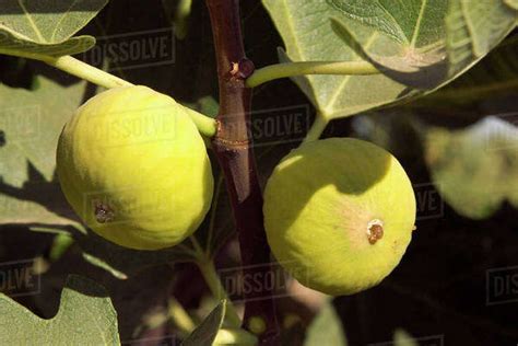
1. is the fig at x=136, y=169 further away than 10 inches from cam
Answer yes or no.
yes
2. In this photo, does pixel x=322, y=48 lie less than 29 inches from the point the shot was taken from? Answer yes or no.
yes
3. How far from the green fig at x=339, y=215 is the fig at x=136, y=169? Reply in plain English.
They're about 2.4 inches apart.
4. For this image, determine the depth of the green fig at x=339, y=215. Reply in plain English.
Looks like 17.4 inches.
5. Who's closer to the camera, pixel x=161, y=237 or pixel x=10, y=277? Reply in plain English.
The nearer one is pixel x=161, y=237.
